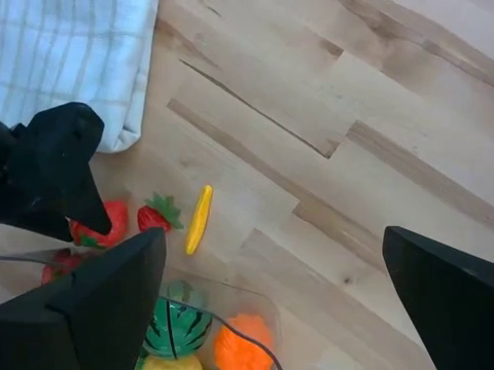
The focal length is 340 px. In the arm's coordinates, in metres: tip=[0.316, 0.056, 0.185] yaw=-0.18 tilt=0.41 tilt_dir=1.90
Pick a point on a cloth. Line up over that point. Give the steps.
Cloth: at (46, 52)
Spot straight below the gripper: (311, 204)
Error right in the image ≈ -0.245 m
Error up in the image ≈ 0.141 m
Image right, in the arm's axes = (cos(yaw), sin(yaw)) = (cos(-0.18), sin(-0.18)) = (0.984, -0.179)
Image up, in the arm's axes = (-sin(yaw), cos(yaw)) = (0.179, 0.984)
Move = error right * image right + error up * image up = -0.245 * (0.984, -0.179) + 0.141 * (0.179, 0.984) = (-0.216, 0.183) m
New position = tip + move = (0.316, 0.056) + (-0.216, 0.183) = (0.100, 0.239) m
Distance to move = sqrt((-0.216)^2 + 0.183^2) = 0.283 m
Already lined up (within 0.02 m)? 0.283 >= 0.02, so no
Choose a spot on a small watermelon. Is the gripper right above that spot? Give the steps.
Small watermelon: at (179, 327)
Spot straight below the gripper: (311, 204)
Error right in the image ≈ -0.096 m
Error up in the image ≈ -0.092 m
Image right, in the arm's axes = (cos(yaw), sin(yaw)) = (cos(-0.18), sin(-0.18)) = (0.984, -0.179)
Image up, in the arm's axes = (-sin(yaw), cos(yaw)) = (0.179, 0.984)
Move = error right * image right + error up * image up = -0.096 * (0.984, -0.179) + (-0.092) * (0.179, 0.984) = (-0.111, -0.073) m
New position = tip + move = (0.316, 0.056) + (-0.111, -0.073) = (0.205, -0.017) m
Distance to move = sqrt((-0.111)^2 + (-0.073)^2) = 0.133 m
Lined up (within 0.02 m)? 0.133 >= 0.02, so no
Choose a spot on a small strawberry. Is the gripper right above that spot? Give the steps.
Small strawberry: at (159, 214)
Spot straight below the gripper: (311, 204)
Error right in the image ≈ -0.134 m
Error up in the image ≈ -0.009 m
Image right, in the arm's axes = (cos(yaw), sin(yaw)) = (cos(-0.18), sin(-0.18)) = (0.984, -0.179)
Image up, in the arm's axes = (-sin(yaw), cos(yaw)) = (0.179, 0.984)
Move = error right * image right + error up * image up = -0.134 * (0.984, -0.179) + (-0.009) * (0.179, 0.984) = (-0.133, 0.015) m
New position = tip + move = (0.316, 0.056) + (-0.133, 0.015) = (0.183, 0.071) m
Distance to move = sqrt((-0.133)^2 + 0.015^2) = 0.134 m
Lined up (within 0.02 m)? 0.134 >= 0.02, so no
